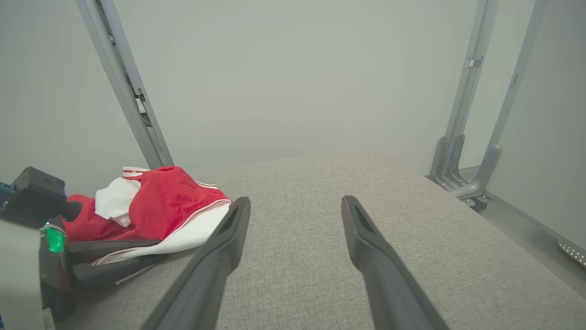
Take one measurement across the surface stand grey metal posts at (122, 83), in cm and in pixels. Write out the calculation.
Actual size ≈ 7.8 cm
Edges: (112, 87), (140, 76)
Apparent size = √((140 − 112)² + (87 − 76)²) = 30 px
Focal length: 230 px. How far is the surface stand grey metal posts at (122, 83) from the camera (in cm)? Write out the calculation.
Distance = focal length × actual size / apparent size = 230 × 7.8 / 30 = 59.8 cm
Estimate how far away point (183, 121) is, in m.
0.654
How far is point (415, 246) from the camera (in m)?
0.242
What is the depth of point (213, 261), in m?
0.071
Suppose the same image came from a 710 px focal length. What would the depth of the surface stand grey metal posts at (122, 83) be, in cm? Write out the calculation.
Distance = focal length × actual size / apparent size = 710 × 7.8 / 30 = 184.6 cm
